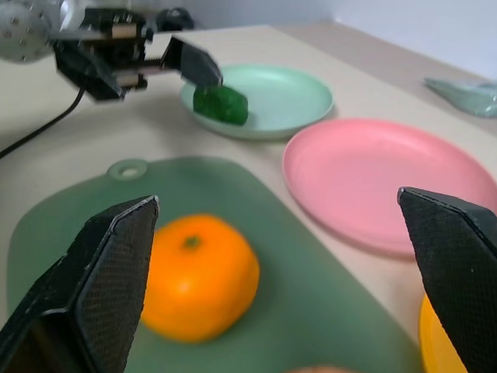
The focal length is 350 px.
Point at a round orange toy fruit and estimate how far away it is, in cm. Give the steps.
Location: (203, 274)
Opposite edges: (193, 342), (212, 216)
Size in the image = √((212 - 193)² + (342 - 216)²) = 127 px
Physical size ≈ 7.0 cm
Depth = focal length × physical size / size in the image = 350 × 7.0 / 127 = 19.3 cm
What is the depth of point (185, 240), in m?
0.193
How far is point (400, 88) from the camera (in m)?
0.531
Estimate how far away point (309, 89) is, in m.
0.485
